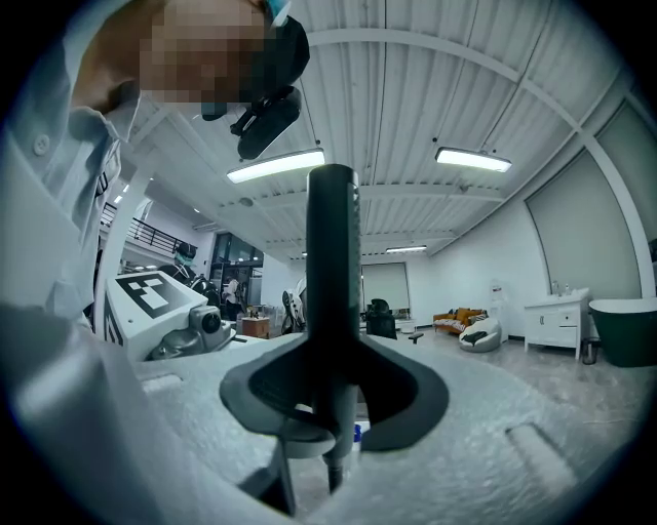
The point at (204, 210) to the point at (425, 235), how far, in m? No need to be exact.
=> 5.32 m
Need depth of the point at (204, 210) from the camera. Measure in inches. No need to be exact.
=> 95 in
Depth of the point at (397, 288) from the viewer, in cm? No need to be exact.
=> 523 cm
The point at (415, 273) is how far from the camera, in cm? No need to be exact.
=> 520 cm
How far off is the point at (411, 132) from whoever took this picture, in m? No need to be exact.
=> 1.43 m
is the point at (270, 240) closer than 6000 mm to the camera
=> Yep
